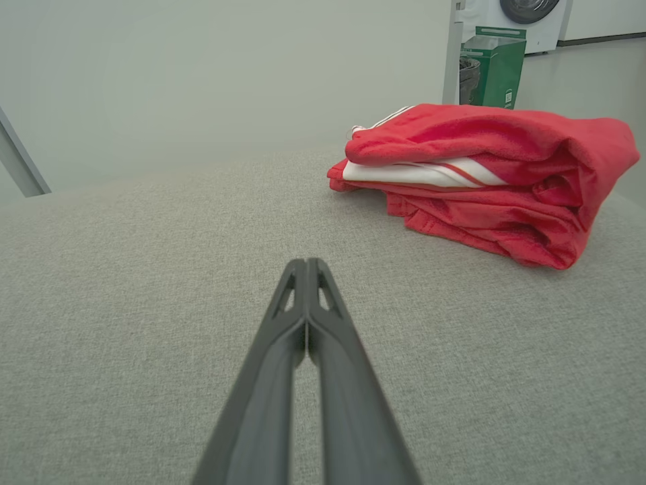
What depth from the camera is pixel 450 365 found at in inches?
7.47

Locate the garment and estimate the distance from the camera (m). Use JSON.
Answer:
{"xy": [483, 180], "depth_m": 0.233}

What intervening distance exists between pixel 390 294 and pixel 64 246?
29.4 cm

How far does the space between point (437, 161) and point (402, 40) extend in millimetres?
515

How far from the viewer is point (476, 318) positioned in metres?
0.209

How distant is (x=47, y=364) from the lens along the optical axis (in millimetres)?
196

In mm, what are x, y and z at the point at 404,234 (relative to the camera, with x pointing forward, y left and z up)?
(267, -63, 7)

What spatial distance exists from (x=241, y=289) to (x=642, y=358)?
0.238 metres

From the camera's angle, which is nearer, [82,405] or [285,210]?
[82,405]

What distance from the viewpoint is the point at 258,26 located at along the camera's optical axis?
23.27 inches

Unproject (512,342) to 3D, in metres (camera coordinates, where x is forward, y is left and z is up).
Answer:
(0.197, -0.107, -0.057)

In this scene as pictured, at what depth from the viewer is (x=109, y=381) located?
0.616ft

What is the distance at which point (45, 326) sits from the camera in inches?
8.53

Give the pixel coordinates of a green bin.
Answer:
(492,65)

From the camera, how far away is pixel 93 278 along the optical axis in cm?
25.0

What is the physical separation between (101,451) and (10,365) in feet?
0.323

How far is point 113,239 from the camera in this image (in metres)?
0.289

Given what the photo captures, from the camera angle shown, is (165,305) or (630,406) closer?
(630,406)

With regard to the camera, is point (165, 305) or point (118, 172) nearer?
point (165, 305)
